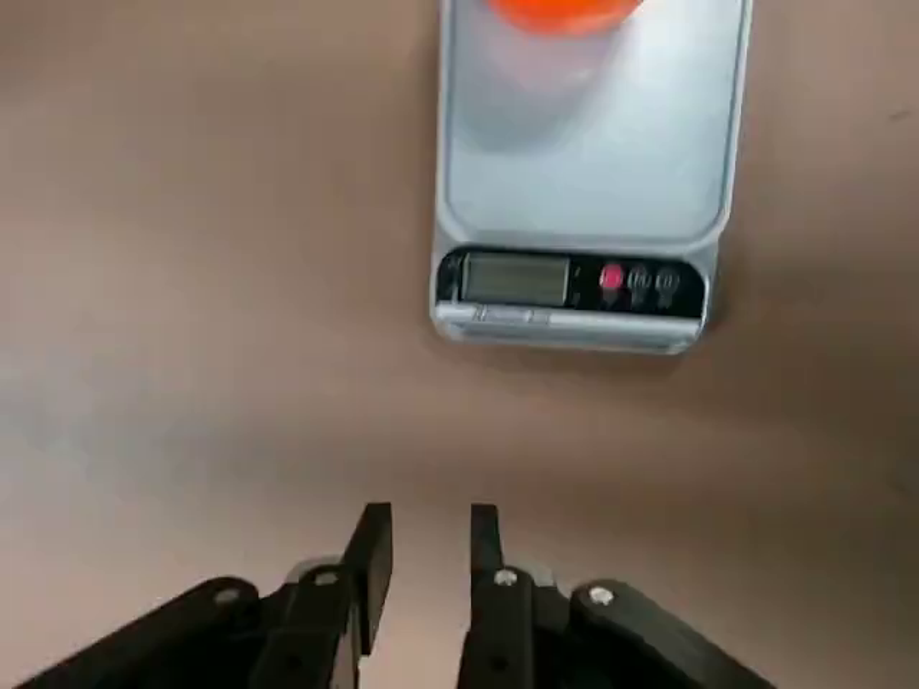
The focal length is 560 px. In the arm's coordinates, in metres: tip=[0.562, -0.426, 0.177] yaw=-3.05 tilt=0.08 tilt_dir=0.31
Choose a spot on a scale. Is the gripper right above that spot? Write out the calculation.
Scale: at (589, 147)
Spot straight below the gripper: (474, 396)
Gap right in the picture ≈ 0.058 m
Gap up in the picture ≈ 0.132 m
Picture right, in the arm's axes = (cos(yaw), sin(yaw)) = (cos(-3.05), sin(-3.05)) = (-0.996, -0.091)
Picture up, in the arm's axes = (-sin(yaw), cos(yaw)) = (0.091, -0.996)
Move = gap right · picture right + gap up · picture up = 0.058 · (-0.996, -0.091) + 0.132 · (0.091, -0.996) = (-0.046, -0.137) m
Target = tip + move = (0.562, -0.426) + (-0.046, -0.137) = (0.516, -0.563) m
Length of the move = √((-0.046)² + (-0.137)²) = 0.145 m
Lined up (within 0.02 m)? 0.145 ≥ 0.02, so no
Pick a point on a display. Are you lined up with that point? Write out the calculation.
Display: at (496, 279)
Spot straight below the gripper: (474, 396)
Gap right in the picture ≈ 0.013 m
Gap up in the picture ≈ 0.069 m
Picture right, in the arm's axes = (cos(yaw), sin(yaw)) = (cos(-3.05), sin(-3.05)) = (-0.996, -0.091)
Picture up, in the arm's axes = (-sin(yaw), cos(yaw)) = (0.091, -0.996)
Move = gap right · picture right + gap up · picture up = 0.013 · (-0.996, -0.091) + 0.069 · (0.091, -0.996) = (-0.007, -0.070) m
Target = tip + move = (0.562, -0.426) + (-0.007, -0.070) = (0.555, -0.496) m
Length of the move = √((-0.007)² + (-0.070)²) = 0.070 m
Lined up (within 0.02 m)? 0.070 ≥ 0.02, so no
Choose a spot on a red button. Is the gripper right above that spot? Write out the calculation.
Red button: at (613, 276)
Spot straight below the gripper: (474, 396)
Gap right in the picture ≈ 0.075 m
Gap up in the picture ≈ 0.070 m
Picture right, in the arm's axes = (cos(yaw), sin(yaw)) = (cos(-3.05), sin(-3.05)) = (-0.996, -0.091)
Picture up, in the arm's axes = (-sin(yaw), cos(yaw)) = (0.091, -0.996)
Move = gap right · picture right + gap up · picture up = 0.075 · (-0.996, -0.091) + 0.070 · (0.091, -0.996) = (-0.068, -0.077) m
Target = tip + move = (0.562, -0.426) + (-0.068, -0.077) = (0.494, -0.503) m
Length of the move = √((-0.068)² + (-0.077)²) = 0.103 m
Lined up (within 0.02 m)? 0.103 ≥ 0.02, so no
